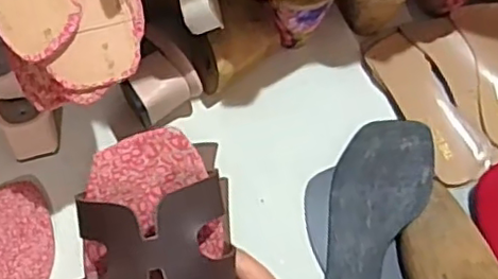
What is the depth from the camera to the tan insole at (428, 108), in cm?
62.9
